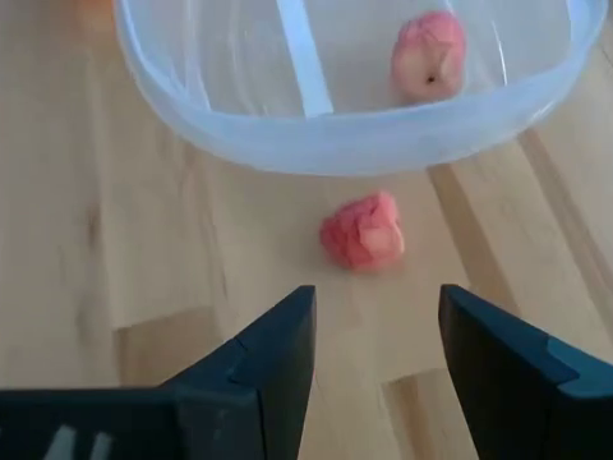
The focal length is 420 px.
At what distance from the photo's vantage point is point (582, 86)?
0.18 meters

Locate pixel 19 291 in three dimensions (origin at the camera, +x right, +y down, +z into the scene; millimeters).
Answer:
(-109, 24, 168)

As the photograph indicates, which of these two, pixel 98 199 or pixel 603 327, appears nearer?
pixel 603 327

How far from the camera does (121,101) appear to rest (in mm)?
194

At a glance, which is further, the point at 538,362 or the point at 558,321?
the point at 558,321

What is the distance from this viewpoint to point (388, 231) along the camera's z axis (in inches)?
5.92

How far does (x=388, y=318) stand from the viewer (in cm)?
15.4

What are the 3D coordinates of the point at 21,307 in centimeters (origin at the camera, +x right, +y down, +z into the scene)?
(-10.7, 2.9, 16.6)

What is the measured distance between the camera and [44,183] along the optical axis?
18.3 centimetres

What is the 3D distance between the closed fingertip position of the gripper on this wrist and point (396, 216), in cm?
5.6

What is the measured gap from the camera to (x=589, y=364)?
0.200 ft

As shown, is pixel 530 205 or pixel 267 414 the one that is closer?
pixel 267 414

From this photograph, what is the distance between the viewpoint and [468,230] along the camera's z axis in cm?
16.2

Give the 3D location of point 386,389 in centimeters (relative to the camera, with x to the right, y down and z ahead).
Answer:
(2.9, 5.7, 14.6)

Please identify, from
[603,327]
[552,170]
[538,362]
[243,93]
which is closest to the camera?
[538,362]

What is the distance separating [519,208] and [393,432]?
99 mm

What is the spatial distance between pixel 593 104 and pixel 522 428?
0.17m

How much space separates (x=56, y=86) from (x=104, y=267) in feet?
0.30

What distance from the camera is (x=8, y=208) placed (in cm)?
18.0

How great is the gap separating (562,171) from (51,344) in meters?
0.21

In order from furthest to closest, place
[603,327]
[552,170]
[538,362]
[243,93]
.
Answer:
[243,93] → [552,170] → [603,327] → [538,362]

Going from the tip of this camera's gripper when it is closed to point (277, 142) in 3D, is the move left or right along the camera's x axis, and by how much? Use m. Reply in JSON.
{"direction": "left", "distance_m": 0.030}

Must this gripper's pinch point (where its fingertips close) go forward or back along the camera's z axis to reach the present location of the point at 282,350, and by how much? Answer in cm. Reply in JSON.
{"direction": "back", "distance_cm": 3.6}

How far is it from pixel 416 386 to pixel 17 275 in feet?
0.52

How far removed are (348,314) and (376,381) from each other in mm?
26

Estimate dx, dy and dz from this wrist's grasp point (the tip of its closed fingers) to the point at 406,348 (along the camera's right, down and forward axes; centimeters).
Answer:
(1.6, 2.4, 4.2)

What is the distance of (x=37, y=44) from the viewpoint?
208 millimetres
